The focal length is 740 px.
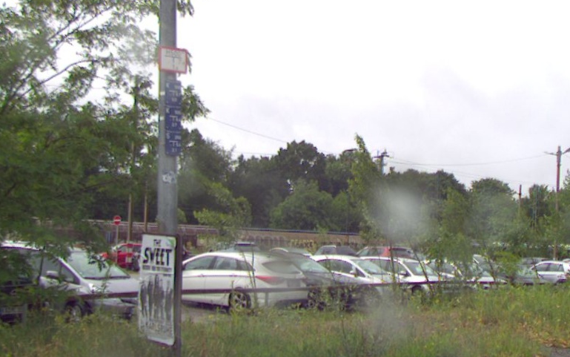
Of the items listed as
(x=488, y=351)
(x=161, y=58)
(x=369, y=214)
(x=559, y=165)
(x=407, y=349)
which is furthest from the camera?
(x=559, y=165)

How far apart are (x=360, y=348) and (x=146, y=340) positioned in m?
2.26

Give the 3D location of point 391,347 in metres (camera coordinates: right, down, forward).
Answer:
(1.11, 1.69, 7.50)

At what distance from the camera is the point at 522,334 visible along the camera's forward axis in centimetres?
953

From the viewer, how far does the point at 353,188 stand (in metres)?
20.1

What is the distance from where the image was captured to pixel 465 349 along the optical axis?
7348 mm

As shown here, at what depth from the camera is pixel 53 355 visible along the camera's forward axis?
252 inches

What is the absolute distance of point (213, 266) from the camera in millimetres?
18637

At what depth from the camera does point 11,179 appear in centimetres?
831

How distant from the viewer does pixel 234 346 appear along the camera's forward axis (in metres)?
7.29

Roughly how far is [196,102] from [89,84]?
2749mm

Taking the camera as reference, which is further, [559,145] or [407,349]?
[559,145]

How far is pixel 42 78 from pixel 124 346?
186 inches

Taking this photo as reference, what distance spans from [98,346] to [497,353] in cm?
408

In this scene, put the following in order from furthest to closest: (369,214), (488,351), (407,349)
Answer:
1. (369,214)
2. (488,351)
3. (407,349)

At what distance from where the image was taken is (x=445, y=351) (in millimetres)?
7167

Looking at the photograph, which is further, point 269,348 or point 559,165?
point 559,165

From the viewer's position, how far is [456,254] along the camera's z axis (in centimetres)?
2189

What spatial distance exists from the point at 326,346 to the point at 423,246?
1704 centimetres

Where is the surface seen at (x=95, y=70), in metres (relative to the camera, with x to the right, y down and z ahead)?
(-2.63, -1.43, 10.42)

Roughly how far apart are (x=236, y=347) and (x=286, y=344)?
2.46 ft

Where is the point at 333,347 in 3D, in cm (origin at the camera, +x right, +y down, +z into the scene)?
(46, 154, 687)
